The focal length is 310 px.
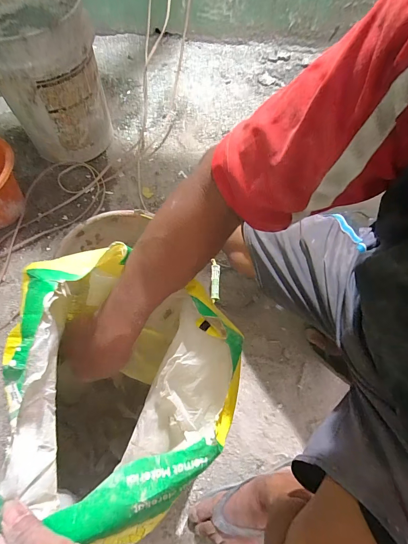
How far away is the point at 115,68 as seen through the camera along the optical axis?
1.196 m

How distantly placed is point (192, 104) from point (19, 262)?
32.01 inches

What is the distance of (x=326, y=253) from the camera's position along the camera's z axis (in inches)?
21.44

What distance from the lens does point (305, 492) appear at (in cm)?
45.7

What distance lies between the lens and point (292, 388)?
0.707 m

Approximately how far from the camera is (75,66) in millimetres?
729

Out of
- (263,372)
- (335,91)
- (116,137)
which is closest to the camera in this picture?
(335,91)

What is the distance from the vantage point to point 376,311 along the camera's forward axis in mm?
306

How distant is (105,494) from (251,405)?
0.479 metres

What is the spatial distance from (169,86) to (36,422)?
121.7 centimetres

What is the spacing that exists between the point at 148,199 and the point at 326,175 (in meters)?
0.751

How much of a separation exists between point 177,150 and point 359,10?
79.1 cm

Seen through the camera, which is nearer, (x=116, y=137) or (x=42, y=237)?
(x=42, y=237)

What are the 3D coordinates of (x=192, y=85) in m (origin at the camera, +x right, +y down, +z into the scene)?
(-0.049, -0.708, 1.174)

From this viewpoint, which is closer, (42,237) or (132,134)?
(42,237)

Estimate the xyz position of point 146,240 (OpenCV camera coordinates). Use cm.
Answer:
(-6.2, -3.3, 32.2)

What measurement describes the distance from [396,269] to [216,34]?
1.359 meters

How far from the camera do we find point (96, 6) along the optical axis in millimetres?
1168

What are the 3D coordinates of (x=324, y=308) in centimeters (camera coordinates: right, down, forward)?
(20.6, 6.3, 55.0)

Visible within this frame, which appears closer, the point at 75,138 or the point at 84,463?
the point at 84,463

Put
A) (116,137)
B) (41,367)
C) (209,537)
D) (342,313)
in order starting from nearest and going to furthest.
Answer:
(41,367) < (342,313) < (209,537) < (116,137)

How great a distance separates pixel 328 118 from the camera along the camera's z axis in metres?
0.209

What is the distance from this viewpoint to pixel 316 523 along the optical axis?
11.79 inches
